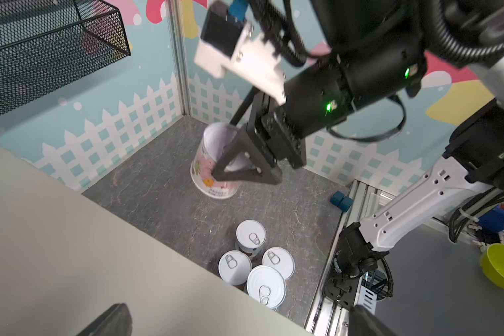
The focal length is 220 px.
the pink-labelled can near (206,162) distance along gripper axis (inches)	7
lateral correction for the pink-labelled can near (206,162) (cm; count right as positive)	-3
